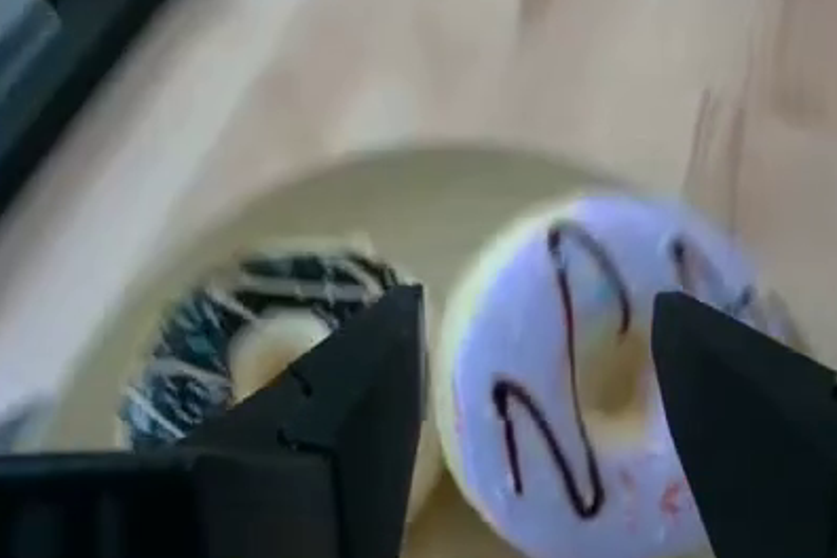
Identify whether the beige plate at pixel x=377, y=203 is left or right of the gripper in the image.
Should be left.
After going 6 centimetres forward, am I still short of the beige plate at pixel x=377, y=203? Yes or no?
yes
